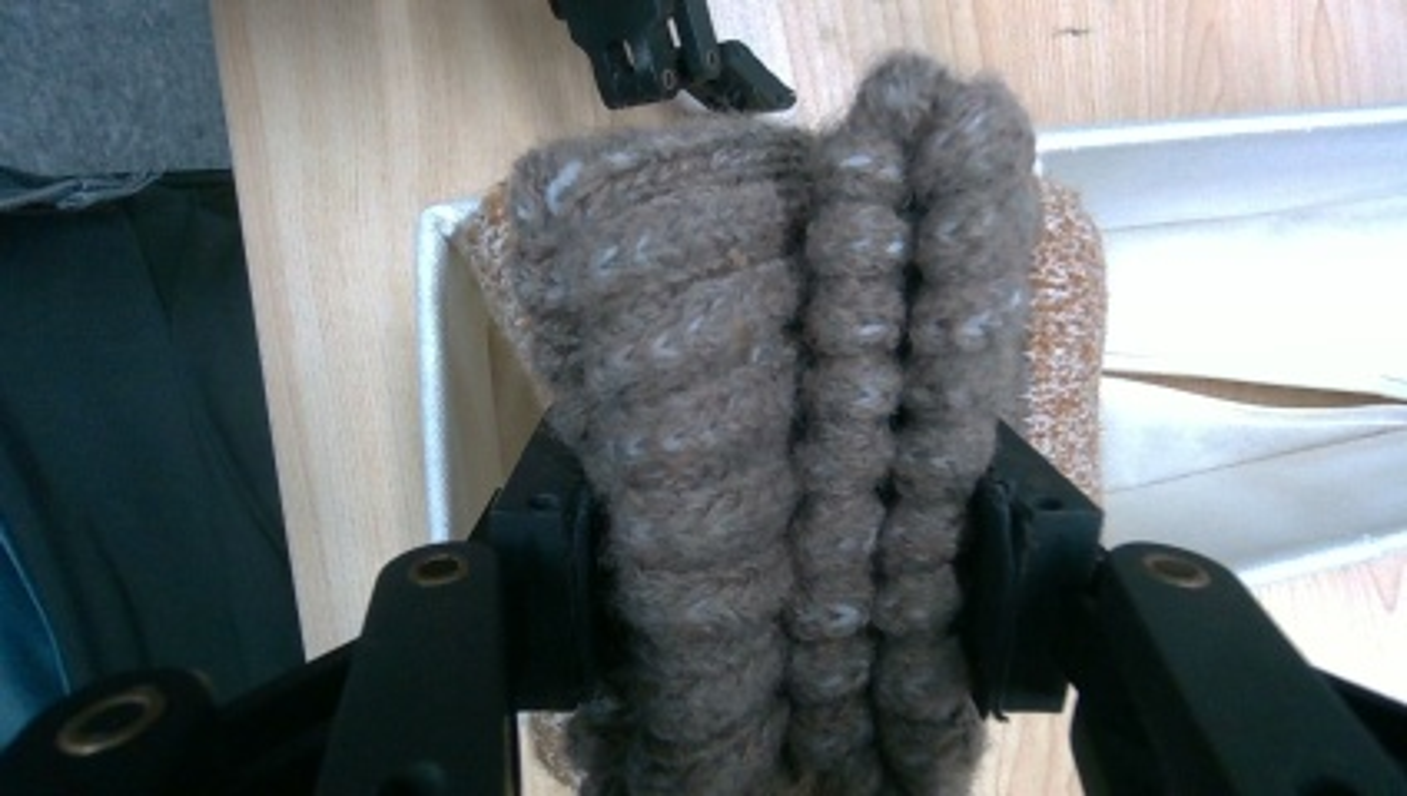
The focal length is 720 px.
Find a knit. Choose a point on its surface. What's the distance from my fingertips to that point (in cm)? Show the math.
Where the fingertips would meet: at (759, 439), depth ≈ 11.2 cm
Knit: at (764, 290), depth ≈ 7.9 cm
Ahead = object depth − fingertip depth = 7.9 − 11.2 = -3.3 cm
Right of the fingertips ≈ -0.2 cm
Down from the fingertips ≈ -1.8 cm
Total distance = √(ahead² + right² + down²) = √((-3.3)² + (-0.2)² + (-1.8)²) = 3.8 cm
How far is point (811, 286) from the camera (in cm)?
8.1
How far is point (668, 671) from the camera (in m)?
0.076
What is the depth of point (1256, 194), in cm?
23.7
